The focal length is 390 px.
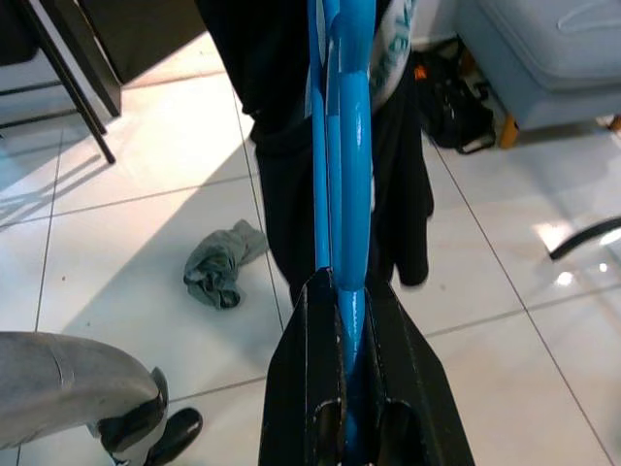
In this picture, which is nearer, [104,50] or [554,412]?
[554,412]

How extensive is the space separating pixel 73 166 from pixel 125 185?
188 mm

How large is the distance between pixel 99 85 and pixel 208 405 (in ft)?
3.081

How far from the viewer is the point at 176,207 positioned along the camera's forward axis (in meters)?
1.055

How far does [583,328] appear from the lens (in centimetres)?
84.3

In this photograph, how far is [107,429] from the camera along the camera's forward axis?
451 millimetres

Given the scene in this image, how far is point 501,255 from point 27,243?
3.918 feet

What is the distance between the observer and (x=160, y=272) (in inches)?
37.61

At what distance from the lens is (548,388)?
2.621 feet

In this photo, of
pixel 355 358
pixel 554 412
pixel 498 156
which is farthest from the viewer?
pixel 498 156

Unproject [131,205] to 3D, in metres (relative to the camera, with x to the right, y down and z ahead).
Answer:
(-0.479, -0.058, 1.063)

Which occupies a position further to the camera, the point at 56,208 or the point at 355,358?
the point at 56,208

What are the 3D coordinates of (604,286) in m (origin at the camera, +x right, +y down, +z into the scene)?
(0.676, 0.137, 0.884)

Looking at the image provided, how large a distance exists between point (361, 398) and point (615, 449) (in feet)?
3.189

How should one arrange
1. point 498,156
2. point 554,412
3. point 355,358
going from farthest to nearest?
1. point 498,156
2. point 554,412
3. point 355,358

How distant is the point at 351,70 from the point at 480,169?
1.121m

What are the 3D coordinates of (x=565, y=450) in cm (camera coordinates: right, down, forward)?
(49.5, 43.1, 74.6)

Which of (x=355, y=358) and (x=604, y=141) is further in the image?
(x=604, y=141)

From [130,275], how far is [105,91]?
583 mm

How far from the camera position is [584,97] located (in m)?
0.890

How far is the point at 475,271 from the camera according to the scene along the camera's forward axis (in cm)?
92.2

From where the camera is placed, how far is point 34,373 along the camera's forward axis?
1.015ft

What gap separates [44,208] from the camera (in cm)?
106.5
